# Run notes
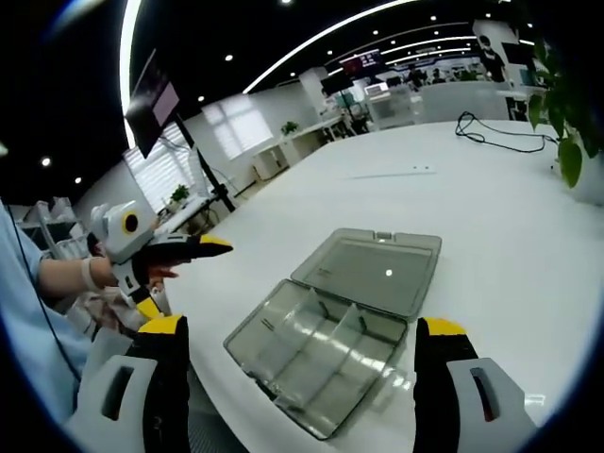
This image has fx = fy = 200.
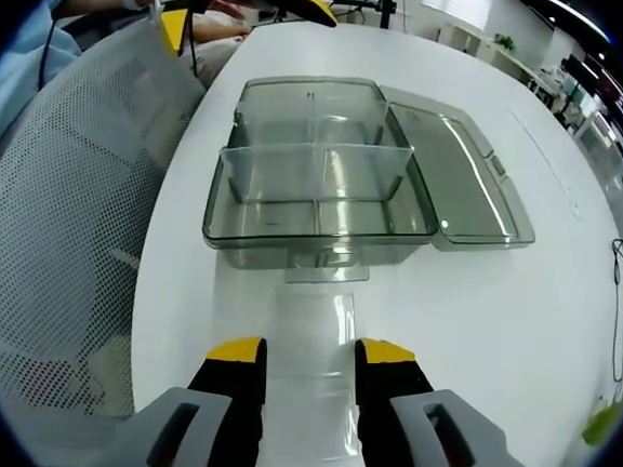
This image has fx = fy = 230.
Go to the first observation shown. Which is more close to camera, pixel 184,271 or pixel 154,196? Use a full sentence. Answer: Pixel 184,271 and pixel 154,196 differ in depth, and the closer of them is pixel 184,271.
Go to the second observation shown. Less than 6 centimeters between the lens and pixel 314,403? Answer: Nope.
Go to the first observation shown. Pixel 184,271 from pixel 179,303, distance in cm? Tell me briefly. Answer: Straight-line distance, pixel 184,271 to pixel 179,303: 17.4 centimeters.
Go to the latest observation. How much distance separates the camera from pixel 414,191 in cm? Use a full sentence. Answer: In camera coordinates, pixel 414,191 has a depth of 12.4 centimeters.
